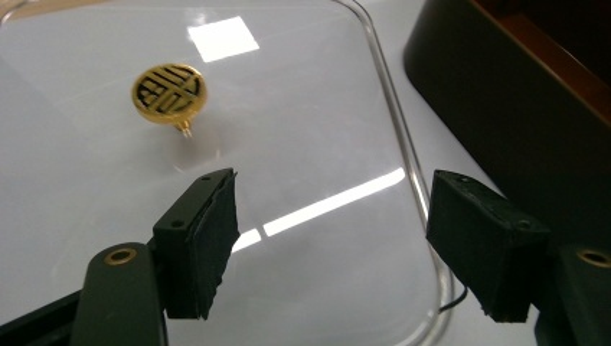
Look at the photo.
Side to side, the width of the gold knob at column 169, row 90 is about 0.034 m.
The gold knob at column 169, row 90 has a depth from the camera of 0.145 m.
